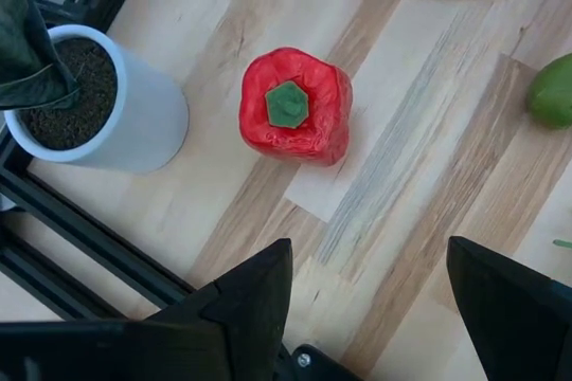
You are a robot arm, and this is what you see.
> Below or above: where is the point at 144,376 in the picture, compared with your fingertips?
Below.
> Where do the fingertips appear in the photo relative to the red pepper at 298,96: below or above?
Below.
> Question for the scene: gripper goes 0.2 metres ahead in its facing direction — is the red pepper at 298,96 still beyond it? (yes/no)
No.
